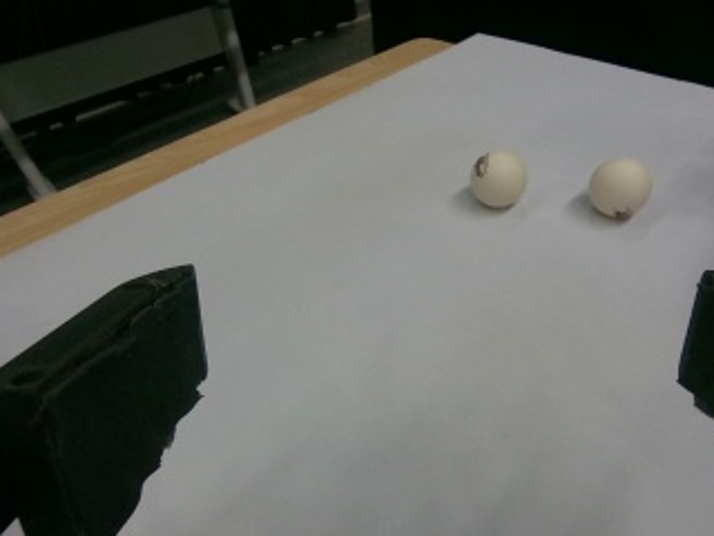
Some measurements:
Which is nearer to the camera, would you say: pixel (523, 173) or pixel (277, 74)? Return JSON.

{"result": "pixel (523, 173)"}

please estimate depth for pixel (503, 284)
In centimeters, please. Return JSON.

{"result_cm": 29.1}

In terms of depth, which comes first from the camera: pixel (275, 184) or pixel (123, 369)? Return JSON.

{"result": "pixel (123, 369)"}

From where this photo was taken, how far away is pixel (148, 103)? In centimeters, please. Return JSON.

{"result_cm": 213.4}

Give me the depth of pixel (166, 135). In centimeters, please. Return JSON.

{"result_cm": 191.0}

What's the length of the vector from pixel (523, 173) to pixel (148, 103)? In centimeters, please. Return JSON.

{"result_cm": 215.8}

